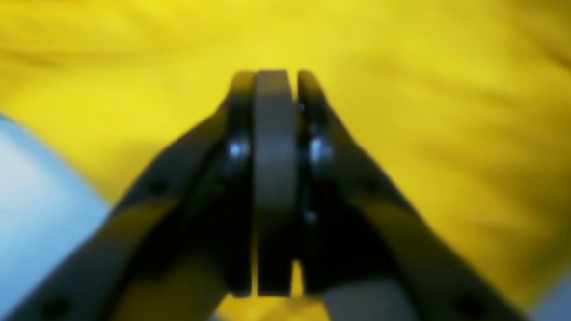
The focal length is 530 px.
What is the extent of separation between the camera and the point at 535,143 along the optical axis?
6.73 inches

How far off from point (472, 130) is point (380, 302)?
111 millimetres

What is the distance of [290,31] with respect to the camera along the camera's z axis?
17.0cm

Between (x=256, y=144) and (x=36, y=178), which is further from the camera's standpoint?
(x=36, y=178)

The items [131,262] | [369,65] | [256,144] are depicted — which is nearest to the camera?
[131,262]

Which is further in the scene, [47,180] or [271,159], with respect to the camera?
[47,180]

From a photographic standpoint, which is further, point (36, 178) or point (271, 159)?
point (36, 178)

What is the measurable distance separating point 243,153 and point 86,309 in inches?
1.66

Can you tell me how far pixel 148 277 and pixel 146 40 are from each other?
117 millimetres

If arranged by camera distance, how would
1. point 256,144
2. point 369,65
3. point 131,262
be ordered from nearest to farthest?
point 131,262, point 256,144, point 369,65

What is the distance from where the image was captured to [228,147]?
0.316ft

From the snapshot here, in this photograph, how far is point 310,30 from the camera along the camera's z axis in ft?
0.558

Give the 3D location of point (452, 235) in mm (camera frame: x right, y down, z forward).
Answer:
(54, 24, 174)

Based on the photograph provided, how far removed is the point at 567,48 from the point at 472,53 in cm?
3.0

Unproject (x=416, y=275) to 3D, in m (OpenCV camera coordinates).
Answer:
(0.017, 0.015, 0.068)

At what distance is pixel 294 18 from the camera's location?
6.68 inches

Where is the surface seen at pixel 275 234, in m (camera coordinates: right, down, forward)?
(-0.002, 0.014, 0.097)

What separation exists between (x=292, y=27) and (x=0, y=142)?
0.348 ft

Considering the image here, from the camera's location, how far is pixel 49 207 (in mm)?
177

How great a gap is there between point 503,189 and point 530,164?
1.2 cm

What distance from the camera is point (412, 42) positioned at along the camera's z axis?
0.556 feet

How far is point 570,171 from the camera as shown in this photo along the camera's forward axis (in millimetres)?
172

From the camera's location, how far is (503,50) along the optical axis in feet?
0.552
